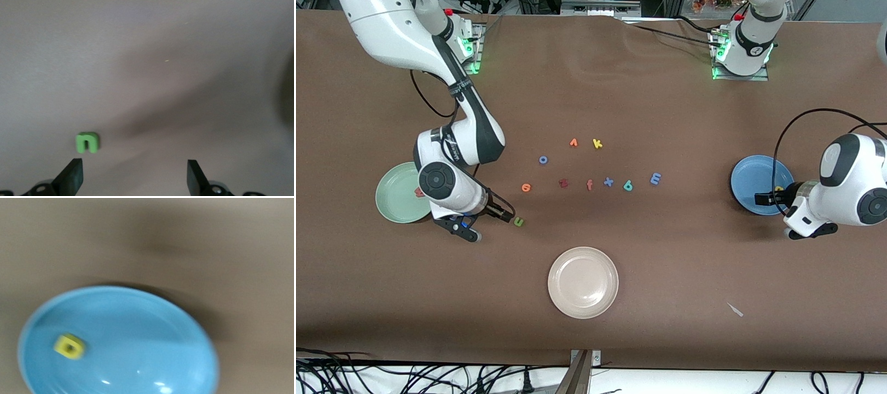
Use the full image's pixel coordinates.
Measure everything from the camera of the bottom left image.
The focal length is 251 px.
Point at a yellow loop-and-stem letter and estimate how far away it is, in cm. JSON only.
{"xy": [68, 346], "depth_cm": 26.1}
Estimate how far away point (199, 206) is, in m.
0.206
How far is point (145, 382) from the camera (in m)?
0.286
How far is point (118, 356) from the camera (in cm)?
27.0
